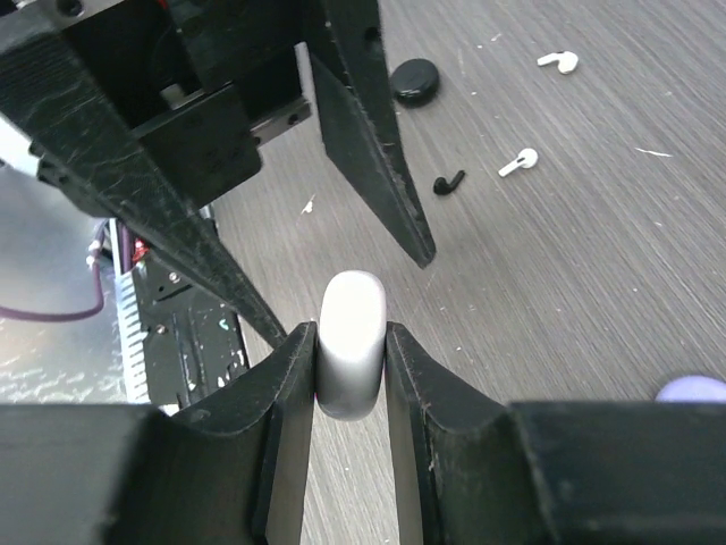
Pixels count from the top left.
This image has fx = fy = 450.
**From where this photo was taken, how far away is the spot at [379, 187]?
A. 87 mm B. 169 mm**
B.

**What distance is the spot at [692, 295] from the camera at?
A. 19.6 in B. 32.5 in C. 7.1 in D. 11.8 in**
D.

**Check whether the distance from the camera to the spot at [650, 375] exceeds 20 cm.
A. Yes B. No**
A.

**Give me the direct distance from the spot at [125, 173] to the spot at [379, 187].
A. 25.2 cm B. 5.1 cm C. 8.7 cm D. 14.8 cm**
C.

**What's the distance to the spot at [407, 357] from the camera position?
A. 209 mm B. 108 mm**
B.

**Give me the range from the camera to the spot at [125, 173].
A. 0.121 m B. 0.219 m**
A.

